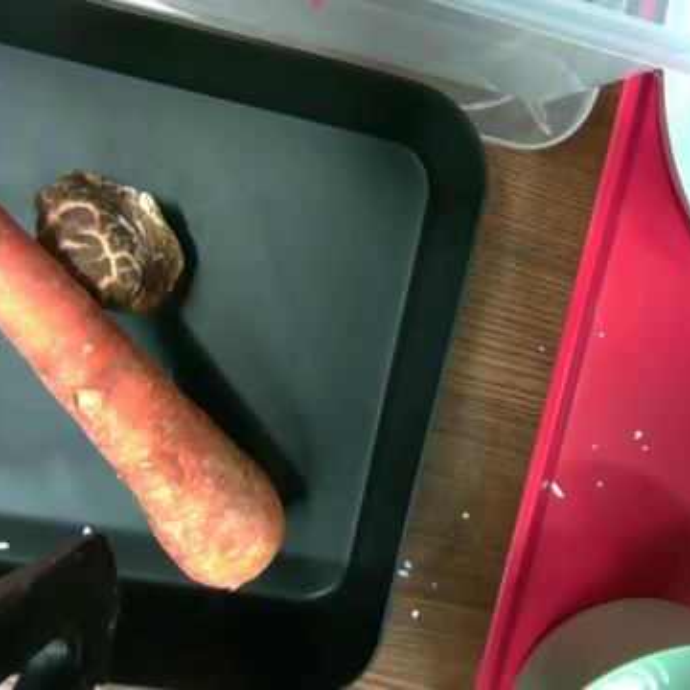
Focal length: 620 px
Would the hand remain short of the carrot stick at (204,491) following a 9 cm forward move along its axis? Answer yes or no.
no
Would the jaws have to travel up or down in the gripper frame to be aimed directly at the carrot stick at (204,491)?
down
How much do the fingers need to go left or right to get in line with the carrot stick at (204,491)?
2.5 in to the left
